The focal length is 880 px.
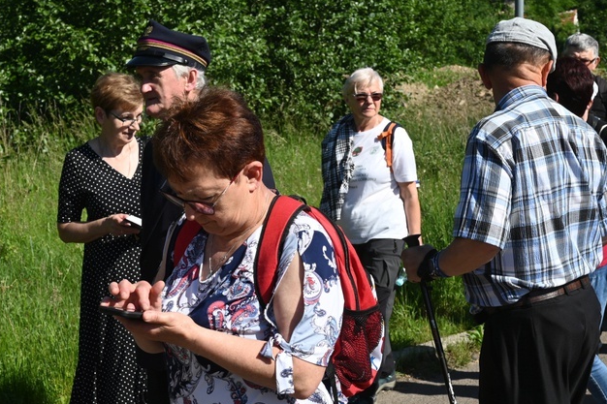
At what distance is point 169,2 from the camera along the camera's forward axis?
1150 centimetres

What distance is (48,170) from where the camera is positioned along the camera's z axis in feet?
31.4

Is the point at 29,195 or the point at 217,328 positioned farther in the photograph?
the point at 29,195

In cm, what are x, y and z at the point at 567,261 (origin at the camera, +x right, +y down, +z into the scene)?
(96, 21, 316)

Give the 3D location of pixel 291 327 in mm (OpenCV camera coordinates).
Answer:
(-32, 334, 2318)

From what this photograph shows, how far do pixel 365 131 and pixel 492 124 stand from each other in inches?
101

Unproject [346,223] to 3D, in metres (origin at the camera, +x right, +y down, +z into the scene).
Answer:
(0.28, 0.14, 5.60)

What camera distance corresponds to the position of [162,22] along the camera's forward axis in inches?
444

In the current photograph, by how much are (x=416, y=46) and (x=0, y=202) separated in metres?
14.8

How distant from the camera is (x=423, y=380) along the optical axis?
19.5 ft

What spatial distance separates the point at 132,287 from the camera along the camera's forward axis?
90.9 inches

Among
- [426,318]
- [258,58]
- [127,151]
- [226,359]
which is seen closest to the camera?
[226,359]

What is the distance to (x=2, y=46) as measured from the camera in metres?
11.7

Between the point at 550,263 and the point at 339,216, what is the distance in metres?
2.57

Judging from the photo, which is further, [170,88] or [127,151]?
[127,151]

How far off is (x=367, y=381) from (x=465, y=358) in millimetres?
3762

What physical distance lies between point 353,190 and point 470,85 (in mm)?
17704

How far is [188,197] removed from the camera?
2380 mm

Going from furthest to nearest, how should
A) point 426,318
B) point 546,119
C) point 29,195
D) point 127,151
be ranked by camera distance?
point 29,195, point 426,318, point 127,151, point 546,119

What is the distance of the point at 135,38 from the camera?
11218mm

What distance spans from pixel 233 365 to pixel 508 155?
1368 millimetres

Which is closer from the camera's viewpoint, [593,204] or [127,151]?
[593,204]

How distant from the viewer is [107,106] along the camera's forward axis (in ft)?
14.4
